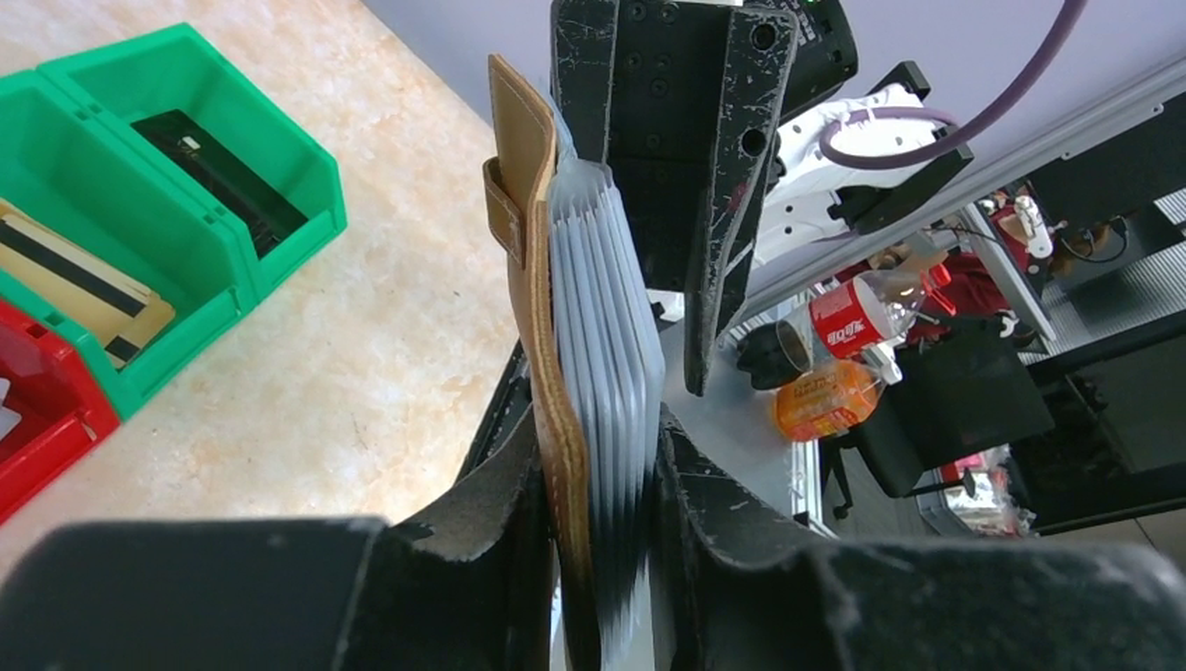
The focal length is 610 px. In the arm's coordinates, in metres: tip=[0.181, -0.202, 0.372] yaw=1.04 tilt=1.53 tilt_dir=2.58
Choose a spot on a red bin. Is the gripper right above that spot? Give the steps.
Red bin: pixel (55, 394)
Spot straight below the gripper: (219, 633)
Error right in the image: about -0.130 m
Error up in the image: about 0.097 m
Image right, in the arm's axes = (cos(yaw), sin(yaw)) = (cos(1.04), sin(1.04)) = (0.506, 0.862)
Image up, in the arm's axes = (-sin(yaw), cos(yaw)) = (-0.862, 0.506)
Move = error right * image right + error up * image up = -0.130 * (0.506, 0.862) + 0.097 * (-0.862, 0.506) = (-0.149, -0.063) m
Goal = tip + move = (0.181, -0.202) + (-0.149, -0.063) = (0.032, -0.265) m
Distance to move = sqrt((-0.149)^2 + (-0.063)^2) = 0.162 m
Lined up (within 0.02 m)? 0.162 >= 0.02, so no
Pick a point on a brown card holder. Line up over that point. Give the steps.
Brown card holder: pixel (516, 174)
Spot straight below the gripper: (219, 633)
Error right in the image: about -0.049 m (measured in the arm's xy plane; from this camera angle, the point appears right of the landing spot)
Error up in the image: about 0.021 m
Image right, in the arm's axes = (cos(yaw), sin(yaw)) = (cos(1.04), sin(1.04)) = (0.506, 0.862)
Image up, in the arm's axes = (-sin(yaw), cos(yaw)) = (-0.862, 0.506)
Move = error right * image right + error up * image up = -0.049 * (0.506, 0.862) + 0.021 * (-0.862, 0.506) = (-0.043, -0.032) m
Goal = tip + move = (0.181, -0.202) + (-0.043, -0.032) = (0.138, -0.234) m
Distance to move = sqrt((-0.043)^2 + (-0.032)^2) = 0.054 m
Lined up to begin with (within 0.02 m)? 0.054 >= 0.02, so no
